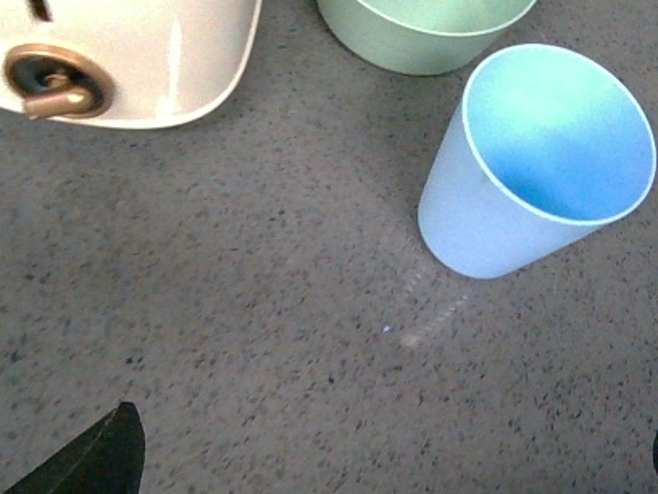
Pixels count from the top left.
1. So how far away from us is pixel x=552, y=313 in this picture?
Roughly 300 millimeters.
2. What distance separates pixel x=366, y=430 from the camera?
Roughly 259 millimeters.
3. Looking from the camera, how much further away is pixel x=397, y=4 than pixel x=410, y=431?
Roughly 99 millimeters.
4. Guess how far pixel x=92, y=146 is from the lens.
Roughly 287 millimeters.
